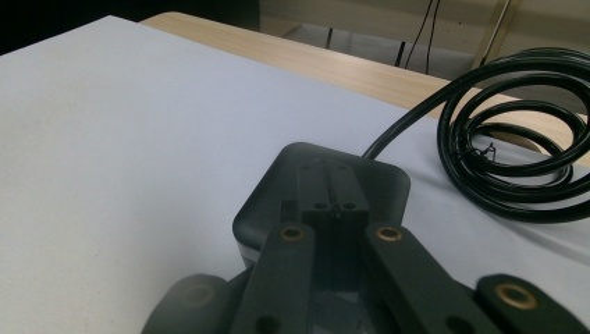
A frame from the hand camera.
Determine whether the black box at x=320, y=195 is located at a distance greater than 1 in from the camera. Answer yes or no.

yes

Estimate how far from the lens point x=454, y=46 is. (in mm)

1199 mm

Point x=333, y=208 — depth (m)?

0.079 m

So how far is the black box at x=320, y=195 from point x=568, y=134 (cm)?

26.6 cm

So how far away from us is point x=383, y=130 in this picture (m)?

0.233 m

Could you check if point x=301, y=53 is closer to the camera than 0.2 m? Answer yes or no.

no

